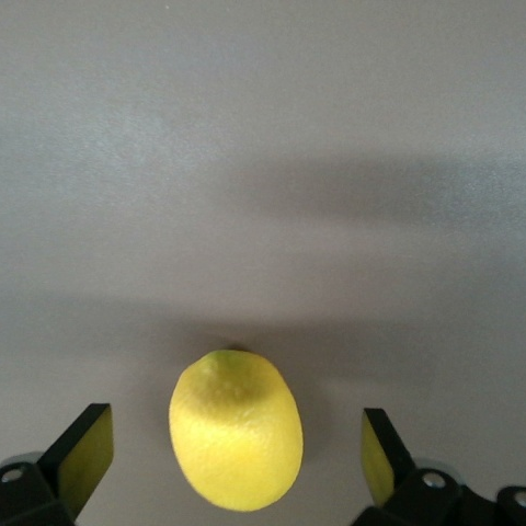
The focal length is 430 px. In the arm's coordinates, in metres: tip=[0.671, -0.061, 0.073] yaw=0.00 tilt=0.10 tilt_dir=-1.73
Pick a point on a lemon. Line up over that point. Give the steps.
Lemon: pixel (237, 431)
Where the gripper would land: (241, 399)
Gap right in the picture: about -0.002 m
Gap up in the picture: about -0.012 m
Picture right, in the arm's axes = (cos(yaw), sin(yaw)) = (cos(0.00), sin(0.00)) = (1.000, 0.000)
Picture up, in the arm's axes = (-sin(yaw), cos(yaw)) = (0.000, 1.000)
Move = gap right * picture right + gap up * picture up = -0.002 * (1.000, 0.000) + (-0.012) * (0.000, 1.000) = (-0.002, -0.012) m
Target = tip + move = (0.671, -0.061) + (-0.002, -0.012) = (0.669, -0.073) m
Distance to move = sqrt((-0.002)^2 + (-0.012)^2) = 0.012 m
Lined up before moving (within 0.02 m)? 0.012 < 0.02, so yes
